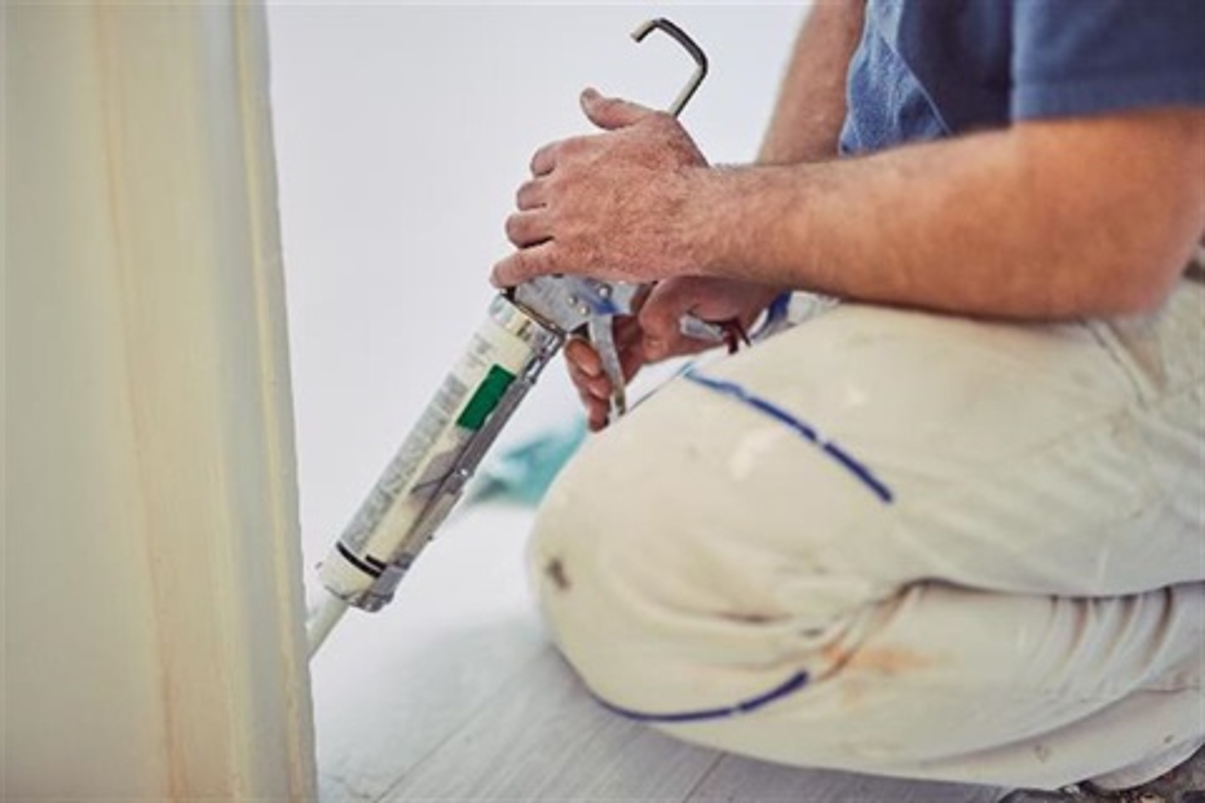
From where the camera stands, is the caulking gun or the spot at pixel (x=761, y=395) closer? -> the spot at pixel (x=761, y=395)
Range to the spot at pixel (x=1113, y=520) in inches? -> 44.3 in
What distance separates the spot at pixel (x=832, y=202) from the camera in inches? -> 45.1 in
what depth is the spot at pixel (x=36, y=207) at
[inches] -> 46.7 in
